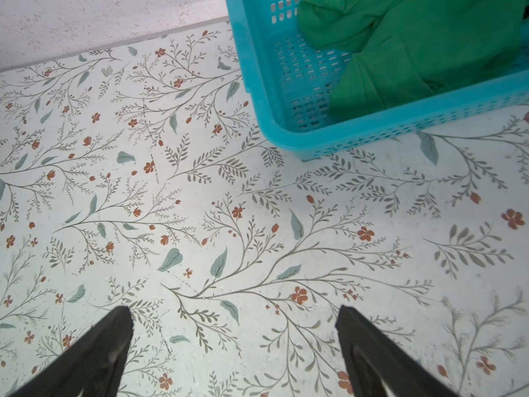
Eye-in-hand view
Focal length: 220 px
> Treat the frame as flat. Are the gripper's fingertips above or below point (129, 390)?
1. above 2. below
1.
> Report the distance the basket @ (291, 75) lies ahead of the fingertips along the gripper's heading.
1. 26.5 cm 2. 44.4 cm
1.
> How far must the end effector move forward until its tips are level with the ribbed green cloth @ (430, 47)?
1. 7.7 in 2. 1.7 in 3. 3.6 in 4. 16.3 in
1.
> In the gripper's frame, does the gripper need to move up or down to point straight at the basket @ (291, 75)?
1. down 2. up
2.
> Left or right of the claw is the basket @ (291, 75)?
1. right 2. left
1.
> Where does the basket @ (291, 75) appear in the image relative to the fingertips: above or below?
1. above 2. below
1.
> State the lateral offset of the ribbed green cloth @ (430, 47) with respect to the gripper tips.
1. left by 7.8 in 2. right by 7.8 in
2.
